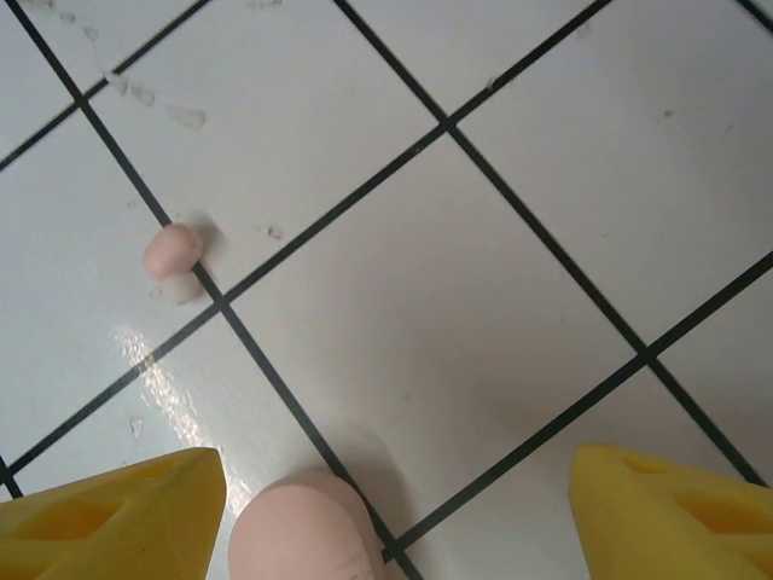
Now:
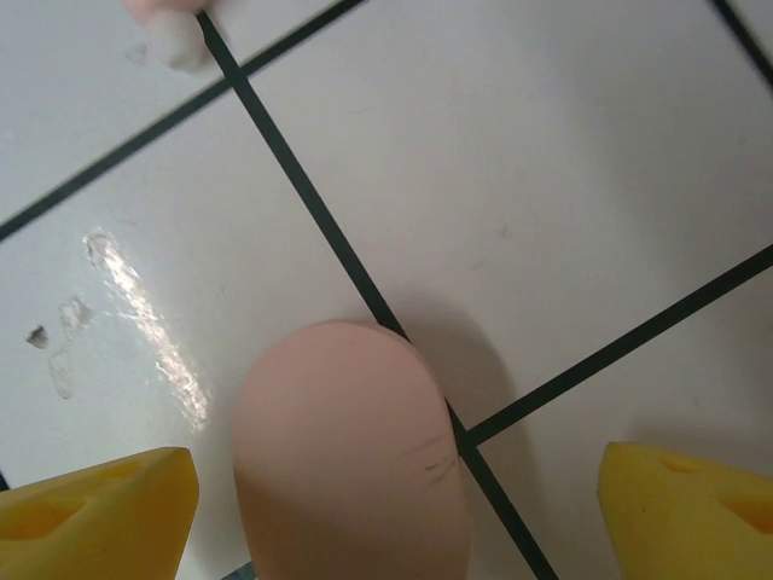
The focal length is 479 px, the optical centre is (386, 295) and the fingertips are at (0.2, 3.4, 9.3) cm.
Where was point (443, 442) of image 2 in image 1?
[361, 559]
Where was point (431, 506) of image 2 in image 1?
out of view
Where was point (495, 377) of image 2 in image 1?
[409, 500]
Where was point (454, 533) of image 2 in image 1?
out of view
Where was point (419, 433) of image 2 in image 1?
[345, 554]
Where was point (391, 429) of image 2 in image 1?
[328, 553]
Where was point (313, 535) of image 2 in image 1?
out of view
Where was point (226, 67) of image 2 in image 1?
[215, 295]
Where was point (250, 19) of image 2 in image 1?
[229, 264]
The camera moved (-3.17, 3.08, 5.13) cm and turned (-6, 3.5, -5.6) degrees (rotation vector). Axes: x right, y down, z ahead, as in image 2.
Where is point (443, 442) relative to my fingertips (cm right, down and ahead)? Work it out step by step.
Same point in image 1: (361, 559)
Lens distortion: small
Without the rotation = (361, 559) rotated by (6, -3.5, 5.6) degrees = (311, 494)
Parallax in x = 311 - 443 = -132 px
Pixels from centre = 311 - 386 = -75 px
Depth = (focal length * move right - pixels from centre * move ahead) / parallax = (479 * (-3.17) - (-75) * 5.13) / (-132) = (-1518.43 - (-384.75)) / (-132) = -1133.68 / (-132) = 8.6 cm
Right of the camera = (x - centre x) * depth / focal length = (443 - 386) * 8.6 / 479 = 1.0 cm
Down from the camera = (y - centre y) * depth / focal length = (442 - 295) * 8.6 / 479 = 2.6 cm
From the fingertips = (right, down, depth) - fingertips = (1.0, 2.6, 8.6) - (0.2, 3.4, 9.3) = (0.8, -0.8, -0.7) cm
Between the fingers? yes
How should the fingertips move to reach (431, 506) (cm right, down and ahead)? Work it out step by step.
Same point in image 1: out of view, so can't triangulate
Depth ≈ 8.5 cm
Right of the camera = (x - centre x) * depth / focal length = (431 - 386) * 8.5 / 479 = 0.8 cm
Down from the camera = (y - centre y) * depth / focal length = (506 - 295) * 8.5 / 479 = 3.7 cm
From the fingertips = (right, down, depth) - fingertips = (0.8, 3.7, 8.5) - (0.2, 3.4, 9.3) = (0.6, 0.3, -0.8) cm
Between the fingers? yes
